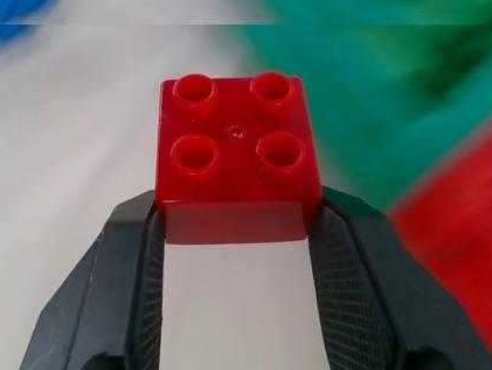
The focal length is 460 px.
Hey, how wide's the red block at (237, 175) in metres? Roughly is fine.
0.03
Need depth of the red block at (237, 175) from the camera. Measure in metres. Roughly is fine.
0.09
